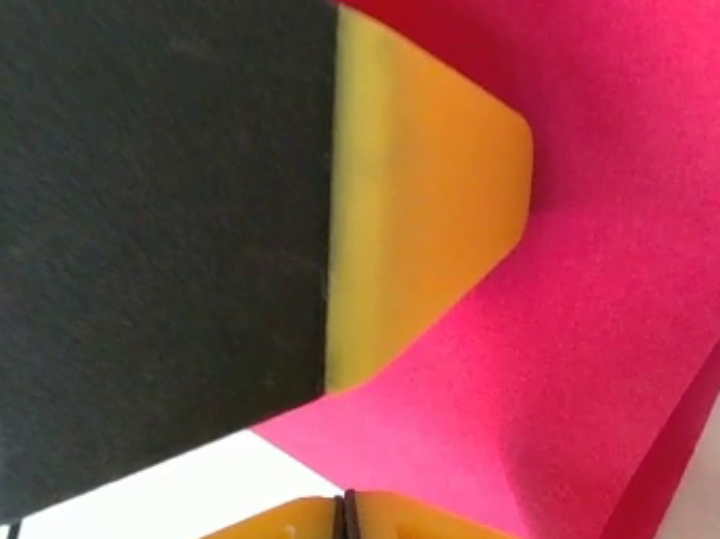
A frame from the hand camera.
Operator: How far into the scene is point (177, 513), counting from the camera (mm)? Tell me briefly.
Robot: From the viewpoint of this photo, point (177, 513) is 155 mm away.
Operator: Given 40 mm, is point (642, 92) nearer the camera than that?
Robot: nope
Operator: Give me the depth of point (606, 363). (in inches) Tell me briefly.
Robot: The distance from the camera to point (606, 363) is 4.3 in.
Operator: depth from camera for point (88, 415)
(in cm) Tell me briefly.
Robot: From the lens, point (88, 415) is about 7.1 cm away.
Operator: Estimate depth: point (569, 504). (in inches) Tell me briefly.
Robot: The range from the camera to point (569, 504) is 4.5 in.
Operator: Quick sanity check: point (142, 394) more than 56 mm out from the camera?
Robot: yep
